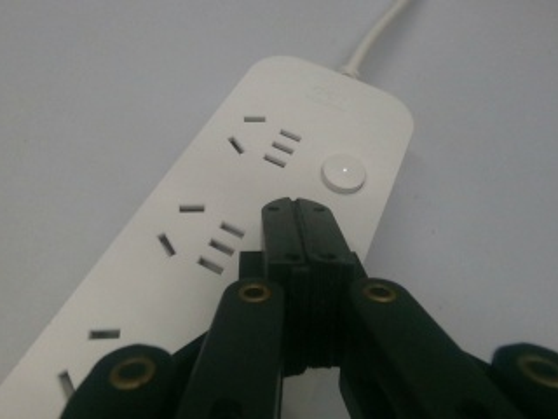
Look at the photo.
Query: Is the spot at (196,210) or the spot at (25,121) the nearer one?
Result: The spot at (196,210), by the look of it.
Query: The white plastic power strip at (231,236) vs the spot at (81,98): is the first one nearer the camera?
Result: yes
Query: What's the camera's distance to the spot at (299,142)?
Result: It's about 13.3 centimeters away.
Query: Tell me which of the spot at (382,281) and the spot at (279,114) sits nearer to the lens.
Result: the spot at (382,281)
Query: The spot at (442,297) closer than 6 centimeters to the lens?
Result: no
